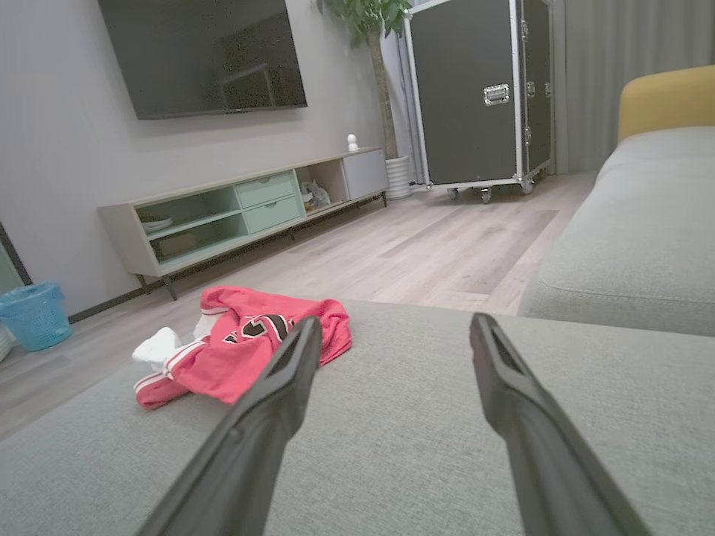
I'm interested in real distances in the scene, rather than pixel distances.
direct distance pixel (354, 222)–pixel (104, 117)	159 cm
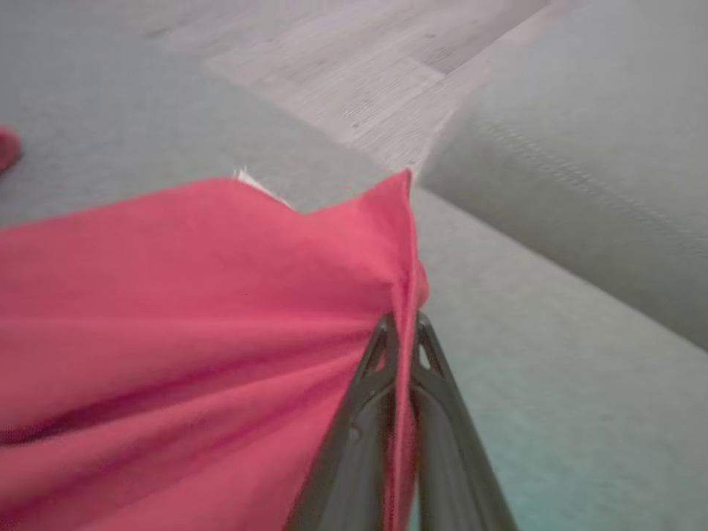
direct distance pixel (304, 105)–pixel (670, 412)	92 cm
